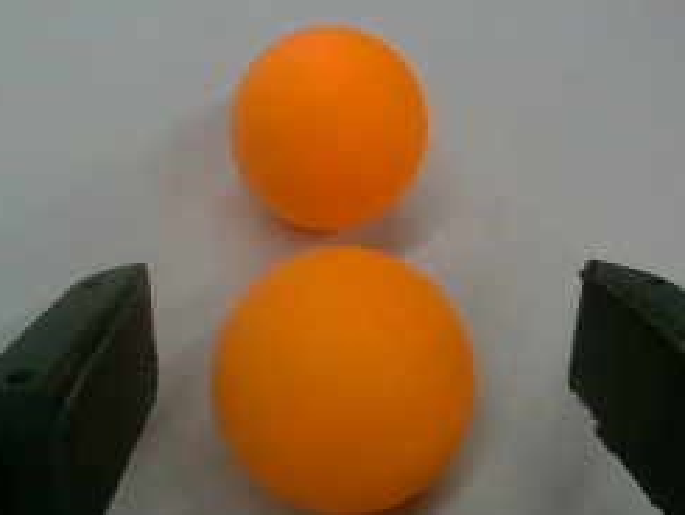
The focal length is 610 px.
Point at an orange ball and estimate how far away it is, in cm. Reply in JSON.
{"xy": [342, 362], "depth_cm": 8.0}
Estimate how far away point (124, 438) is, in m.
0.081
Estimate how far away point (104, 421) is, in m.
0.075
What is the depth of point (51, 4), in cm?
16.9
